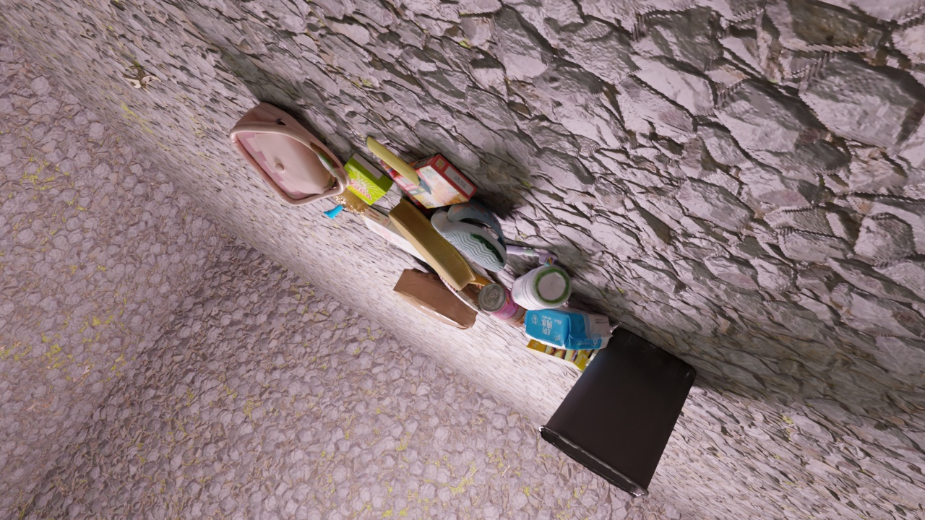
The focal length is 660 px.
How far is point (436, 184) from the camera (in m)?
0.980
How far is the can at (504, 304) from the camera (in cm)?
125.0
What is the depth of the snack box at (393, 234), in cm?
140.4
